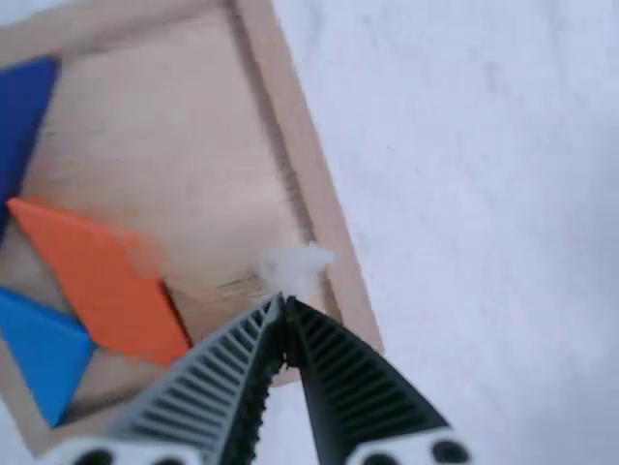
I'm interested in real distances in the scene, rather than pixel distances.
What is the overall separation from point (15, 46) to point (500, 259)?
163mm

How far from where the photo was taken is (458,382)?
0.504 feet

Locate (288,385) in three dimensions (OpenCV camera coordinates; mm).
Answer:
(-7, 52, 151)

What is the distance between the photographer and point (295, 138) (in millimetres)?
134

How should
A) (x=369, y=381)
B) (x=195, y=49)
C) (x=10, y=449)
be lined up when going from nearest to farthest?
(x=369, y=381), (x=195, y=49), (x=10, y=449)

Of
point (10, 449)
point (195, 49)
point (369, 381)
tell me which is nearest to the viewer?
point (369, 381)

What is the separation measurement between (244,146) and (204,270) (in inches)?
1.62

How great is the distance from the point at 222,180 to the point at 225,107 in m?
0.022

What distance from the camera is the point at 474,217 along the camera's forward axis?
14.3cm

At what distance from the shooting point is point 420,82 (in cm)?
13.5

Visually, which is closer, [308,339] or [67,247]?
[308,339]

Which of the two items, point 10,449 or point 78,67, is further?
point 10,449

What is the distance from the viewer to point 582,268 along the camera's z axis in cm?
14.9

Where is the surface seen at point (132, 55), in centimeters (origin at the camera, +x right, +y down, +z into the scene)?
(-5.1, -5.1, 12.6)

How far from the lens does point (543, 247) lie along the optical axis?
0.146 m

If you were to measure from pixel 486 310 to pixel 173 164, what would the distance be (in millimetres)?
113

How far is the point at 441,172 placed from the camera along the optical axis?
0.140 meters

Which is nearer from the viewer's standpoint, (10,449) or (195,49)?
(195,49)

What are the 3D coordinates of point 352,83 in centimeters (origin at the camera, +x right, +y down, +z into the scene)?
(1.3, -4.6, 13.5)

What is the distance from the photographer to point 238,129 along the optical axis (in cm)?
13.3

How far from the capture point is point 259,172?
0.136 m

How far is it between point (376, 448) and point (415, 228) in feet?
0.268
